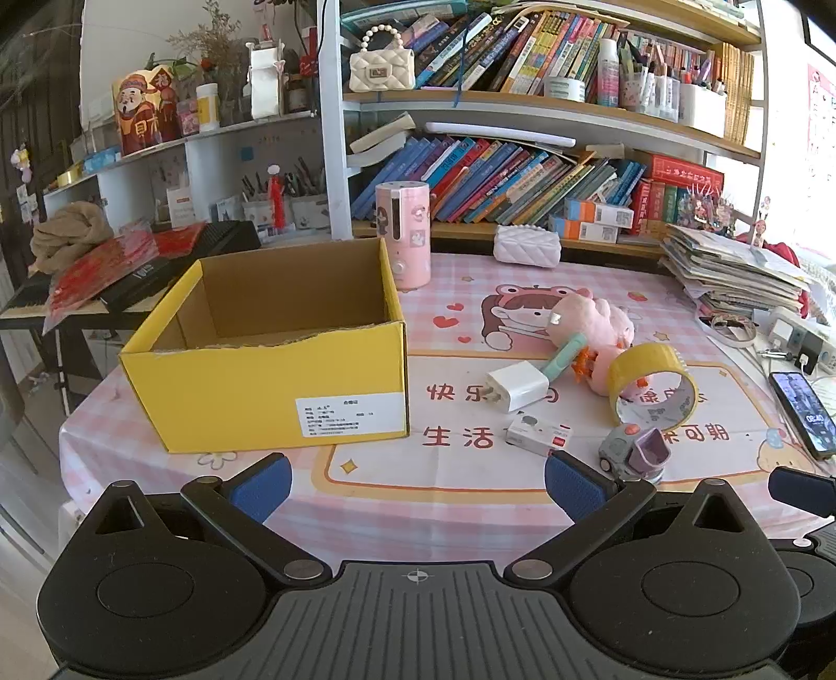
> How wide does the pink cylindrical appliance measure? [centimetres] Round it. Number only.
7
> Which lies at a shorter distance from the camera: the tape roll or the pink cylindrical appliance?
tape roll
> Of the white quilted pouch near [526, 244] and the yellow cardboard box, which sits deeper in the scene?
white quilted pouch
